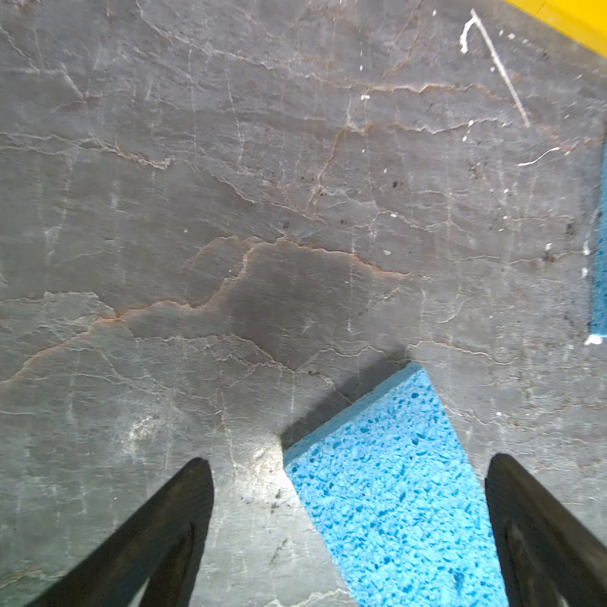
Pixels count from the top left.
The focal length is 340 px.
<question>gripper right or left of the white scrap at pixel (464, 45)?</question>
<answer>left</answer>
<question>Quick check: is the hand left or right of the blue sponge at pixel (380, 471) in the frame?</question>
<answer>left</answer>
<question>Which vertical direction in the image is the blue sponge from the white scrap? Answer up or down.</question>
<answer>down</answer>
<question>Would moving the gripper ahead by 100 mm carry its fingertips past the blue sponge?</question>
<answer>Yes</answer>
